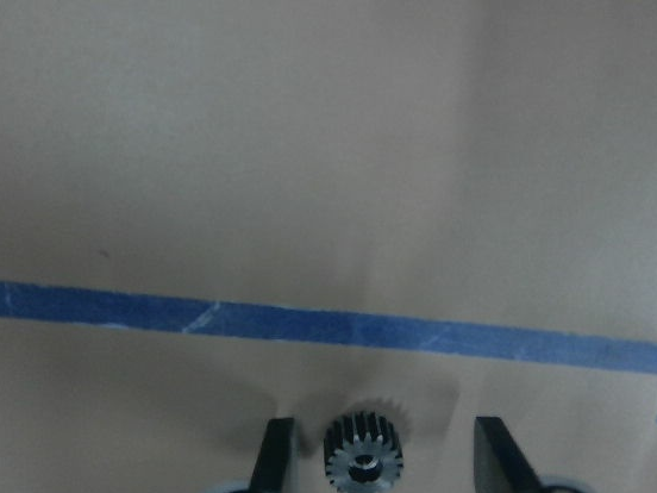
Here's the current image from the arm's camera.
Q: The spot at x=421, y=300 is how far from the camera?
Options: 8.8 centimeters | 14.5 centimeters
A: 14.5 centimeters
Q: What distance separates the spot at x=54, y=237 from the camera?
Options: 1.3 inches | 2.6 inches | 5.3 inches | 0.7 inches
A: 5.3 inches
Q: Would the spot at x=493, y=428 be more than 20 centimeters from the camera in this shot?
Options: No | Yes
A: No
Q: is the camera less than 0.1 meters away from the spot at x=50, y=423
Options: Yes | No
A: No
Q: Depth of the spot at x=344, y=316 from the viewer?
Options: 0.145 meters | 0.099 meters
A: 0.145 meters
